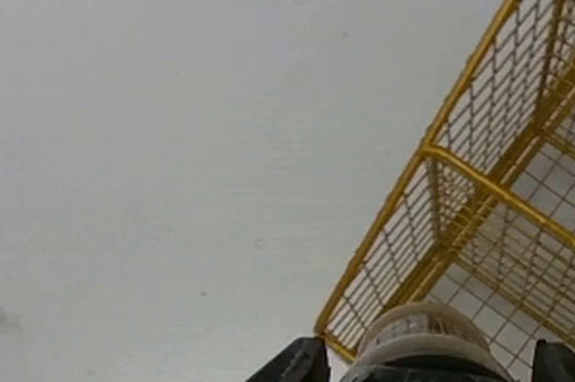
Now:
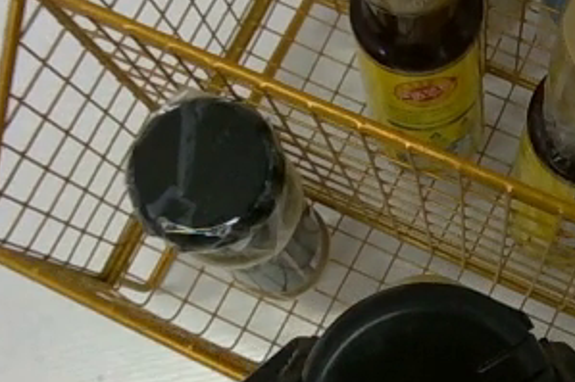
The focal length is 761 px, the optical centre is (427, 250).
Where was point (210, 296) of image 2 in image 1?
hidden
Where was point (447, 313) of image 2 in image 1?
moved
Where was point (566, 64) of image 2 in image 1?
out of view
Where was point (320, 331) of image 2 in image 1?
out of view
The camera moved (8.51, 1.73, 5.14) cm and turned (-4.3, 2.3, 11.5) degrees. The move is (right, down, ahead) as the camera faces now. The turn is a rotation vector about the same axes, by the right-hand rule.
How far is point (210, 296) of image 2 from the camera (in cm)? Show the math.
In image 1: hidden, so can't triangulate
Depth by eye ≈ 33.2 cm
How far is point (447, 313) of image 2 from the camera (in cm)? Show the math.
In image 1: it moved, so can't triangulate
Depth by eye ≈ 11.5 cm
